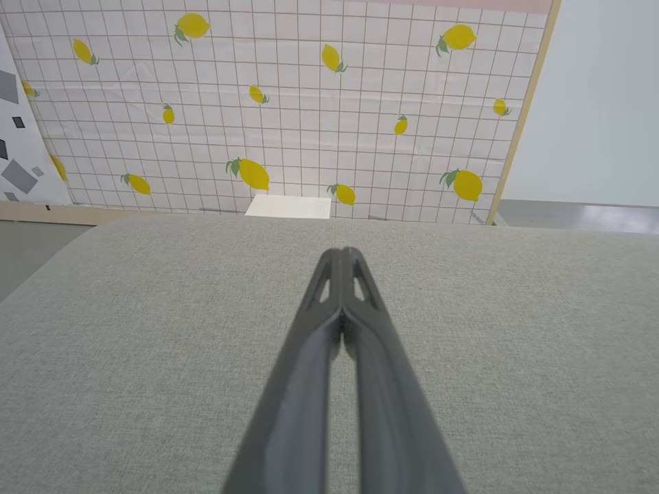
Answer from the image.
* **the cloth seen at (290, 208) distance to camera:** 887 millimetres
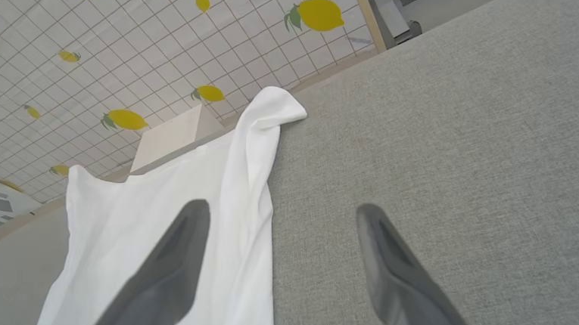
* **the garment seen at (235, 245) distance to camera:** 279 millimetres
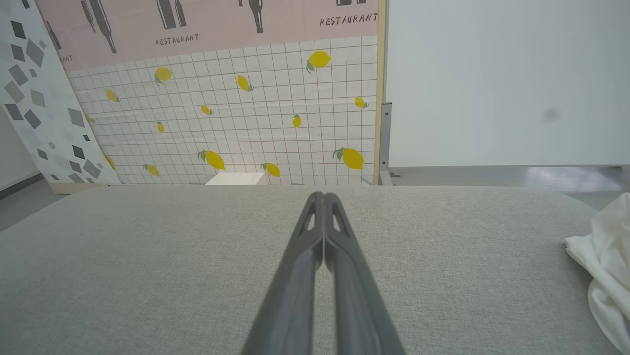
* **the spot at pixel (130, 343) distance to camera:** 213 millimetres
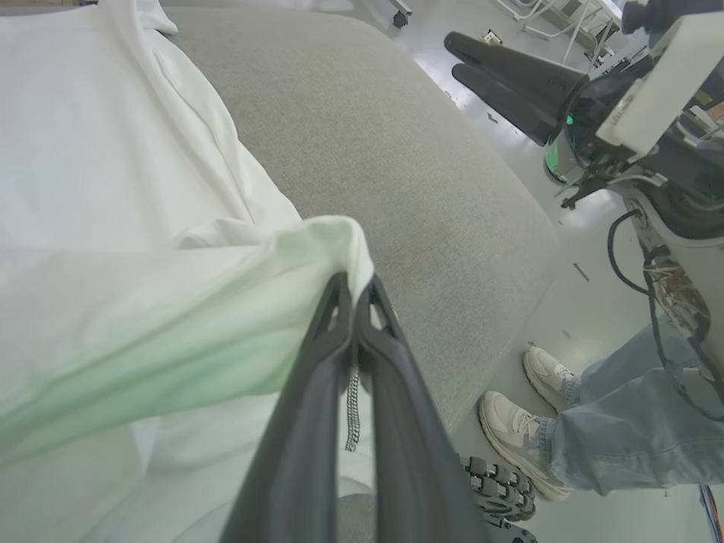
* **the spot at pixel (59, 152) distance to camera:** 239 millimetres
